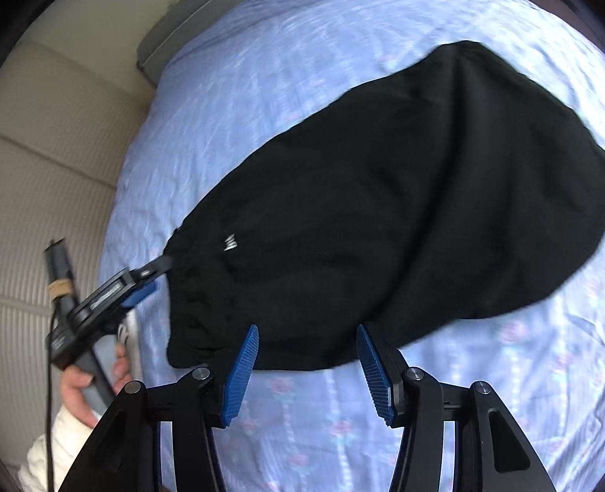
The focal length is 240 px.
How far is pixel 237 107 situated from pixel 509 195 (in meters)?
0.403

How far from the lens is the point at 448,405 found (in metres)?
0.058

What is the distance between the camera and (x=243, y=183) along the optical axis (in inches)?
10.31

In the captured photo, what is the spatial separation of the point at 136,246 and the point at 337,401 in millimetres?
482

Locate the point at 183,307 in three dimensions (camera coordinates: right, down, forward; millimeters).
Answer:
(-149, 74, 269)

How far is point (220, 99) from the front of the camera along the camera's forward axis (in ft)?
1.365

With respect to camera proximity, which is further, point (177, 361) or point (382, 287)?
point (177, 361)

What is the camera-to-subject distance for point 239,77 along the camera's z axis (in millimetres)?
410

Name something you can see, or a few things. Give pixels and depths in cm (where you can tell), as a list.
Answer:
- cream sleeve [67,445]
- gathered elastic waistband [193,305]: 25.9 cm
- small white logo [229,242]: 24.7 cm
- pale blue striped bedsheet [303,69]: 30.3 cm

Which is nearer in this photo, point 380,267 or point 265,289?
point 380,267

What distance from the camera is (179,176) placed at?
1.283 feet

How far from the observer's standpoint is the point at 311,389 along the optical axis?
0.175 m

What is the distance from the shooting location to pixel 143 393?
59mm

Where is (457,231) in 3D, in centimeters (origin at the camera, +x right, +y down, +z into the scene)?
(10.9, -1.1, 14.6)

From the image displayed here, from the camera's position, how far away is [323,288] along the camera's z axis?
0.185 meters

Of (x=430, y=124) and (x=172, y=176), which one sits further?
(x=172, y=176)

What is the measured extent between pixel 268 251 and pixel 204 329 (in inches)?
4.56

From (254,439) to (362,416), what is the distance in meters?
0.123
